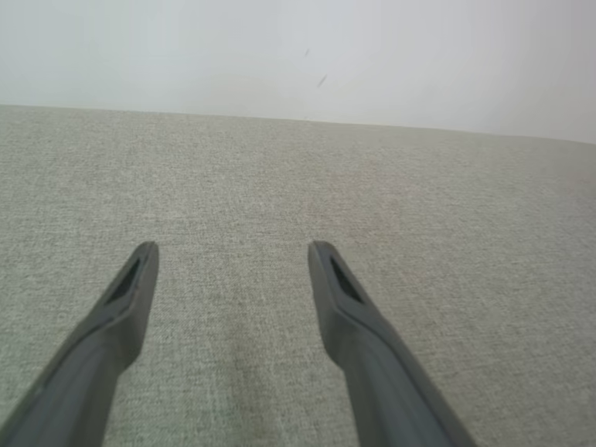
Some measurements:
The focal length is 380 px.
Ranking the point at (x=336, y=281) and the point at (x=195, y=45) by depth, the farther comes out as the point at (x=195, y=45).
Ranking the point at (x=258, y=402) and the point at (x=287, y=202) by depth, the farther comes out as the point at (x=287, y=202).
In this image, the depth of the point at (x=595, y=436) is roughly 17 centimeters.
From the lens, the point at (x=308, y=366) is about 15 centimeters away.
Looking through the camera, the point at (x=165, y=257) is about 17 centimeters away.
The straight-line distance between the point at (x=336, y=281) and the point at (x=287, y=202) is 14 centimeters.
The estimated distance from the point at (x=595, y=436) to the point at (x=258, y=402) is 14 centimeters.
